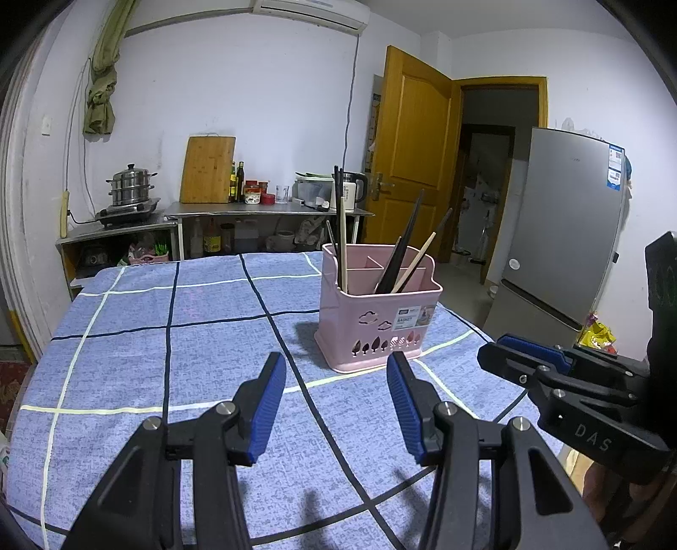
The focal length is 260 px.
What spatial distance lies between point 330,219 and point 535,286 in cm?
138.2

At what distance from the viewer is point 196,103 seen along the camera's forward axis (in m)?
1.140

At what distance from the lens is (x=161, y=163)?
1217 millimetres

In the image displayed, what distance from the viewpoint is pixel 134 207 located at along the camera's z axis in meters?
0.945

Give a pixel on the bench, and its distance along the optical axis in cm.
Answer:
[169,347], 30.3 cm

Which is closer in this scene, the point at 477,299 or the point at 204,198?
the point at 204,198

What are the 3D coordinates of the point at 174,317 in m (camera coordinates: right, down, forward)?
(-0.260, 0.044, 0.366)

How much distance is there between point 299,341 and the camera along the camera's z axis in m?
0.364

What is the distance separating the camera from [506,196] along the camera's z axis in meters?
2.362

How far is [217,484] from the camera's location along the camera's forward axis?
4.4 centimetres

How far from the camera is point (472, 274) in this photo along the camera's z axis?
3.146m

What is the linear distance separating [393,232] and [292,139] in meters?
0.962

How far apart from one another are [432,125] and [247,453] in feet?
6.822

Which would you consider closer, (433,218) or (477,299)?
(433,218)

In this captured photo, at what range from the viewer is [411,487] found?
0.582ft

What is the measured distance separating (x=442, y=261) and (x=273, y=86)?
9.486ft

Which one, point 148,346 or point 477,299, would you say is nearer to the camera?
point 148,346

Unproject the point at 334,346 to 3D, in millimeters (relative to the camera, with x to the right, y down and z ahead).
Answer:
(0, 69, 317)
